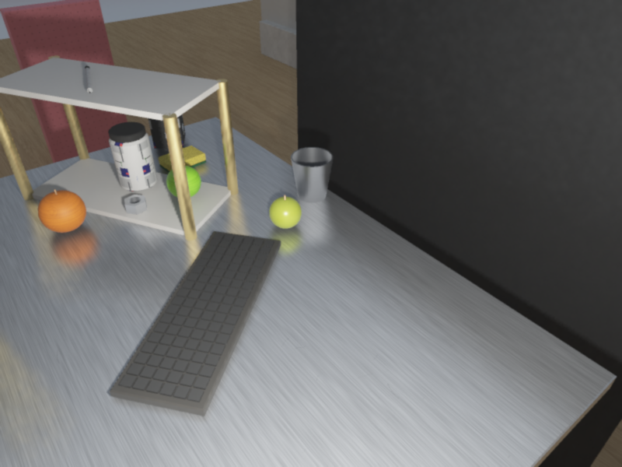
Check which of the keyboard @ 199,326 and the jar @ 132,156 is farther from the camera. the jar
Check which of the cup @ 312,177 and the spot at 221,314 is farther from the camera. the cup @ 312,177
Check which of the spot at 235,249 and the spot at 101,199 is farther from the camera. the spot at 101,199
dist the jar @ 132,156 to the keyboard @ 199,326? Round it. 43 centimetres
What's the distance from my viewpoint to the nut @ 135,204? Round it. 95 centimetres
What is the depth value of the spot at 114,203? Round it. 99 centimetres
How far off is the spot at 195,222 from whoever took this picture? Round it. 94 centimetres
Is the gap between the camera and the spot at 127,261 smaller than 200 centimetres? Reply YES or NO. YES
